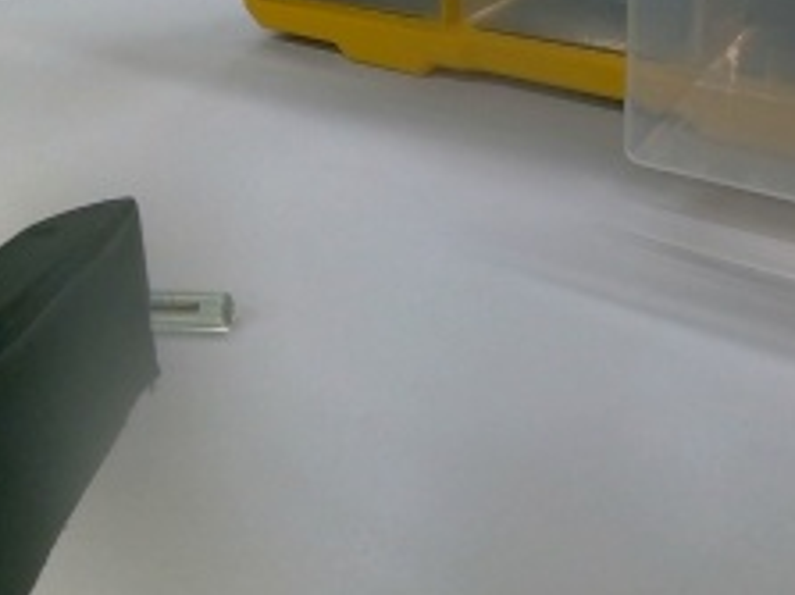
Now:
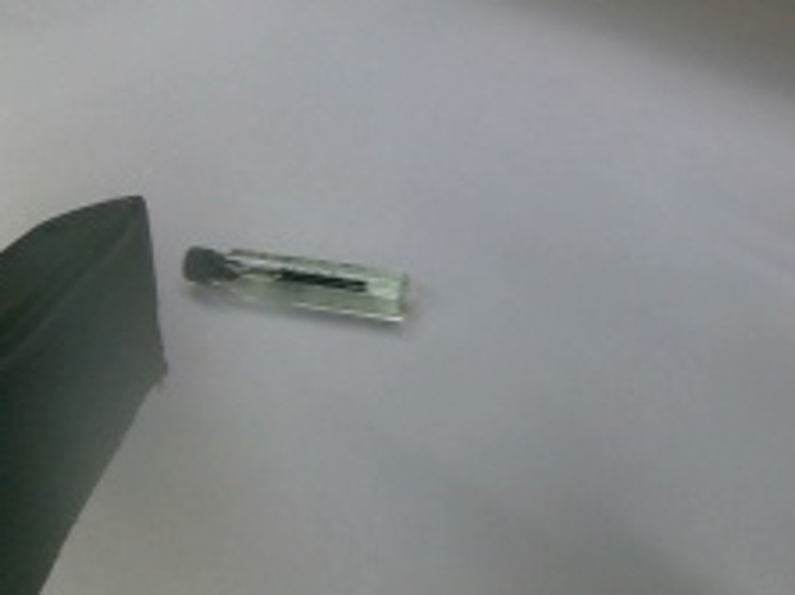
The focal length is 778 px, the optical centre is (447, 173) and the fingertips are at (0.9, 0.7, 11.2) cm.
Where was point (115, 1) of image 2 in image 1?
[26, 138]
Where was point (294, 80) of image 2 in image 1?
[168, 183]
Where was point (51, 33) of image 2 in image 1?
out of view
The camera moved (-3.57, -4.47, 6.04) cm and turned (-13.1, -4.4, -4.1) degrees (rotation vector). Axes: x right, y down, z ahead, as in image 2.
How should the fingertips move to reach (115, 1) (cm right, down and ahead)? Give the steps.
Same point in image 1: (26, 138)
Lens distortion: small
Corrected for the turn = (26, 138) rotated by (13.1, 4.4, 4.1) degrees = (95, -69)
Disparity in y = -69 - 1 = -70 px
Pixels from centre = -69 - 173 = -242 px
Depth = (focal length * move down - pixels from centre * move ahead) / disparity = (778 * (-4.47) - (-242) * 6.04) / (-70) = (-3477.66 - (-1461.68)) / (-70) = -2015.98 / (-70) = 28.8 cm
Right of the camera = (x - centre x) * depth / focal length = (115 - 447) * 28.8 / 778 = -12.3 cm
Down from the camera = (y - centre y) * depth / focal length = (1 - 173) * 28.8 / 778 = -6.4 cm
From the fingertips = (right, down, depth) - fingertips = (-12.3, -6.4, 28.8) - (0.9, 0.7, 11.2) = (-13.2, -7.1, 17.6) cm
Would closing now pinch that exact spot? no
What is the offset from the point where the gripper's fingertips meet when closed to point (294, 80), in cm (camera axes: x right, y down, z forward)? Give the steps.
Same point in image 1: (168, 183)
Lens distortion: small
Corrected for the turn = (168, 183) rotated by (13.1, 4.4, 4.1) degrees = (234, -14)
Disparity in y = -14 - 80 = -94 px
Pixels from centre = -14 - 173 = -187 px
Depth = (focal length * move down - pixels from centre * move ahead) / disparity = (778 * (-4.47) - (-187) * 6.04) / (-94) = (-3477.66 - (-1129.48)) / (-94) = -2348.18 / (-94) = 25.0 cm
Right of the camera = (x - centre x) * depth / focal length = (294 - 447) * 25.0 / 778 = -4.9 cm
Down from the camera = (y - centre y) * depth / focal length = (80 - 173) * 25.0 / 778 = -3.0 cm
From the fingertips = (right, down, depth) - fingertips = (-4.9, -3.0, 25.0) - (0.9, 0.7, 11.2) = (-5.8, -3.7, 13.8) cm
Would closing now pinch that exact spot? no
